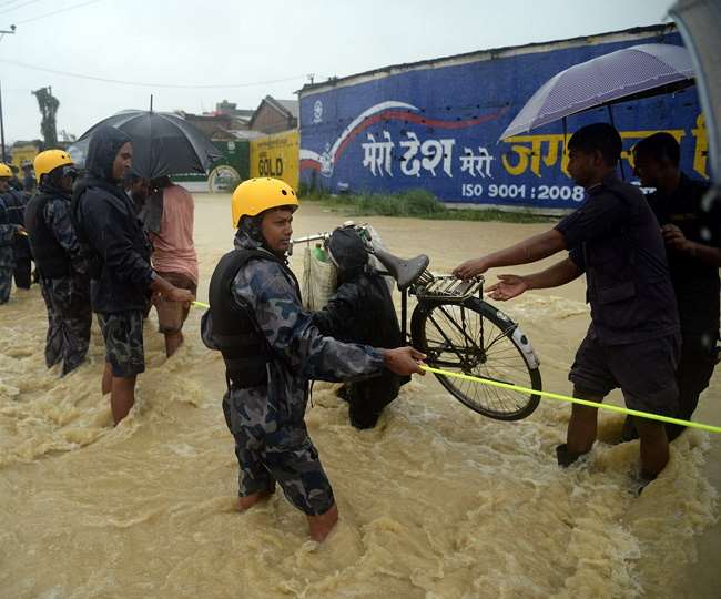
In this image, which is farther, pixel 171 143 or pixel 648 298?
pixel 171 143

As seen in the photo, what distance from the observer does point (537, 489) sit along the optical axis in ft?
9.73

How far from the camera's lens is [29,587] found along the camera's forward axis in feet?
7.89

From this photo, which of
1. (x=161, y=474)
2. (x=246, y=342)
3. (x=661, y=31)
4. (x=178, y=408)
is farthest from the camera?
(x=661, y=31)

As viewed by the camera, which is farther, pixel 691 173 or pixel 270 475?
pixel 691 173

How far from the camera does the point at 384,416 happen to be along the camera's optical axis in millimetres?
3828

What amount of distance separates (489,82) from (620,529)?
1426cm

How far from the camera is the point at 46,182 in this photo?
439cm

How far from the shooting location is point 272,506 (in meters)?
2.84

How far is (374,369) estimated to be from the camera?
2.19m

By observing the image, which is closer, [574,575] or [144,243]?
[574,575]

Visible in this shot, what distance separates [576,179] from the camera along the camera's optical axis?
8.73 ft

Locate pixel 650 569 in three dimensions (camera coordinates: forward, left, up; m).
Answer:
(2.38, -1.25, -1.16)

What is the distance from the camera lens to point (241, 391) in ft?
7.83

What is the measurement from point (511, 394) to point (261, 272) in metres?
2.65

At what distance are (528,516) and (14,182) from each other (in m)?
10.0

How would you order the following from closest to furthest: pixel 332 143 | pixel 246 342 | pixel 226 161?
pixel 246 342
pixel 332 143
pixel 226 161

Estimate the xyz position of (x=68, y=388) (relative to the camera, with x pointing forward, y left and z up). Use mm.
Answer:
(4488, 2375, -726)

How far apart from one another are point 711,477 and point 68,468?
12.1 ft

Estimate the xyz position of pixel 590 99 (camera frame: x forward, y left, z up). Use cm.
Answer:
(277, -115, 100)

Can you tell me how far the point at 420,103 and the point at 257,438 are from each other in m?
16.1

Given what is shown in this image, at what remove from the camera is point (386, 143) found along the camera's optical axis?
60.4ft

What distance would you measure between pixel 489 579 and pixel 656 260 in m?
1.59
